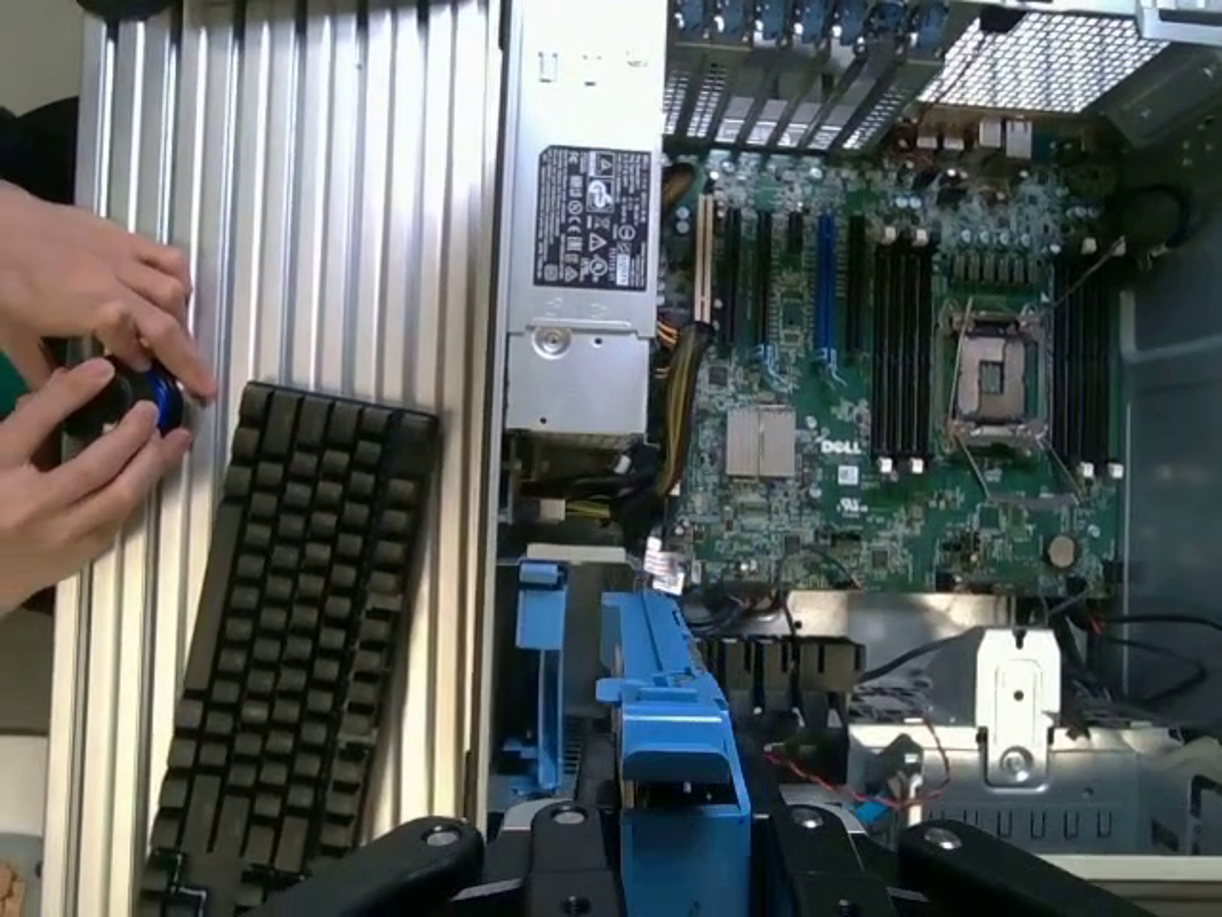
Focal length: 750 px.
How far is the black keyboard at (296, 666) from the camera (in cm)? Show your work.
Actual size ≈ 12.1 cm
Endpoints: (191, 645), (388, 685)
Size in the image = √((388 − 191)² + (685 − 645)²) = 201 px
Depth = focal length × actual size ÷ size in the image = 750 × 12.1 ÷ 201 = 45.1 cm
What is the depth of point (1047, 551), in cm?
49.4
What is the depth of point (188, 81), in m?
0.50
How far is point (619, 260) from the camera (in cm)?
33.8
